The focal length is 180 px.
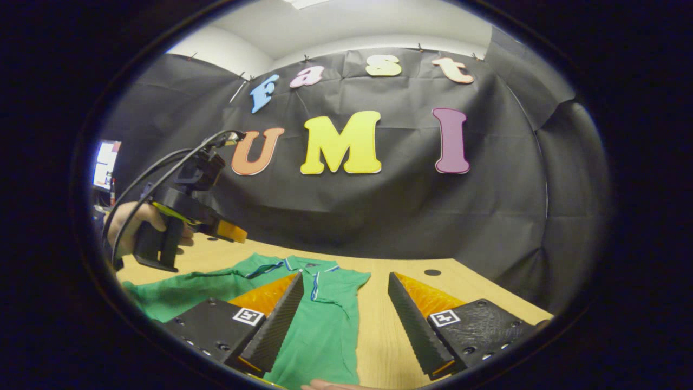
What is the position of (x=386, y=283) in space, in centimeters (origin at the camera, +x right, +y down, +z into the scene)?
(10.0, 24.9, 40.3)

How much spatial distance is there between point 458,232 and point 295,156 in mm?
771

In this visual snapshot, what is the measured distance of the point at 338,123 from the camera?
694mm

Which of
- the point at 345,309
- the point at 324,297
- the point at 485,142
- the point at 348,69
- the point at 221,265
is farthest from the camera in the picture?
the point at 348,69

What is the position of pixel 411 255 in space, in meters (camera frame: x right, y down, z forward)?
(0.242, 0.241, 0.611)

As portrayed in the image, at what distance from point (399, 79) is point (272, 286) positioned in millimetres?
977

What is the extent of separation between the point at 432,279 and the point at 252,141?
1.065 metres

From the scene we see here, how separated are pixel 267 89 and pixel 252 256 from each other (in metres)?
1.160

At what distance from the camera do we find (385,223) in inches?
25.04

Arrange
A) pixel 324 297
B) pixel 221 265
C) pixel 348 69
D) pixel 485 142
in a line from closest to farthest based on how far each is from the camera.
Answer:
pixel 324 297, pixel 221 265, pixel 485 142, pixel 348 69

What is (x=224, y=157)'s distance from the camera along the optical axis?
2.616ft

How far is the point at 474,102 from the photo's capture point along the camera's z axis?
508 millimetres

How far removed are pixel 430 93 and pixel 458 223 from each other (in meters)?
0.662

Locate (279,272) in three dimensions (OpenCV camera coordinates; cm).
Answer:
(-19.3, 22.7, 41.5)

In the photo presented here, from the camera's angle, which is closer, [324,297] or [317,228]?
[324,297]

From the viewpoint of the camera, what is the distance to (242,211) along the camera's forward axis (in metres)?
0.751

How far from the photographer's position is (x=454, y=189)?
1.848 ft

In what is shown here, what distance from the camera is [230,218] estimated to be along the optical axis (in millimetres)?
769

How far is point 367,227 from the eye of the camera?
65.1 cm

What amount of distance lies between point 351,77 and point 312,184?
0.690m

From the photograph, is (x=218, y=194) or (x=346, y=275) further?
(x=218, y=194)

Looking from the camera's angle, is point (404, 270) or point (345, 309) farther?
point (404, 270)

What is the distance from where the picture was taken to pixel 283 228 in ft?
2.347
